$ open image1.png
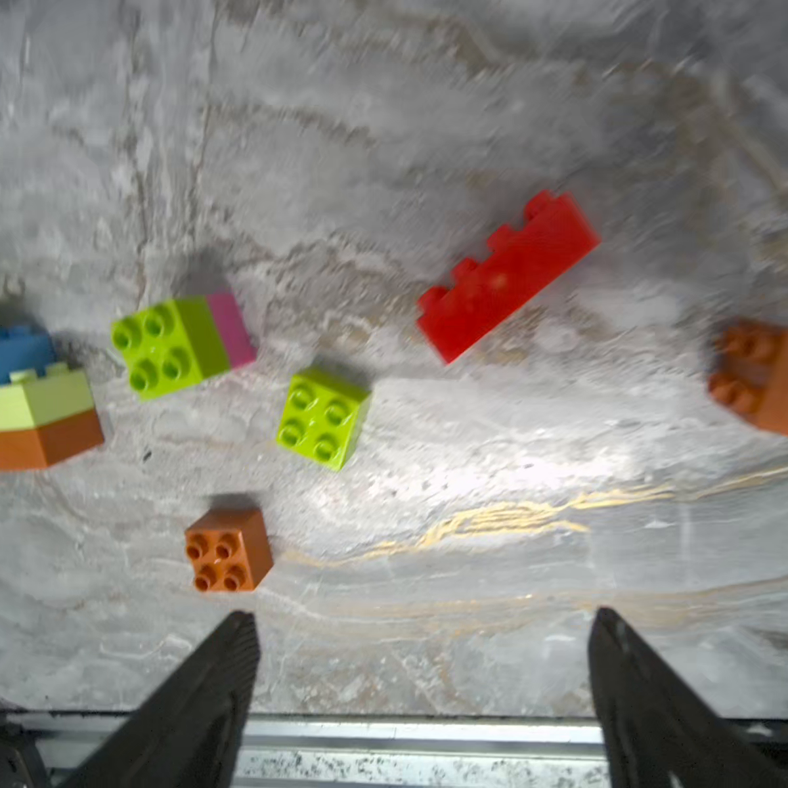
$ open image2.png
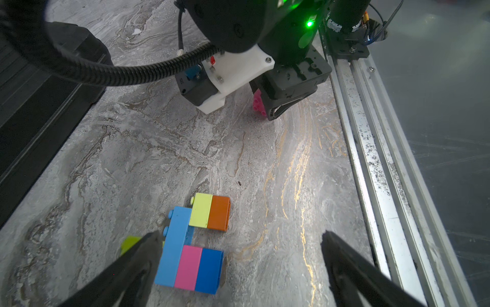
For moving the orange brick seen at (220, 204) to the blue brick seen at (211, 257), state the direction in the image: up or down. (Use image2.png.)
down

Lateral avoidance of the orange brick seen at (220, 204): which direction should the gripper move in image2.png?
right

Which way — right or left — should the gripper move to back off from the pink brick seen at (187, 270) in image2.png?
right

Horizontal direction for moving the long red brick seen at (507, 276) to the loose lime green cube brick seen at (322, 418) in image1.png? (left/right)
left

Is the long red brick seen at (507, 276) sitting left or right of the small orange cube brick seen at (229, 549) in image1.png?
right

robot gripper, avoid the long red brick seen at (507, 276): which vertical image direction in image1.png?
down

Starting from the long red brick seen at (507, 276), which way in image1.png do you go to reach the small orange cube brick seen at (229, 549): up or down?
down

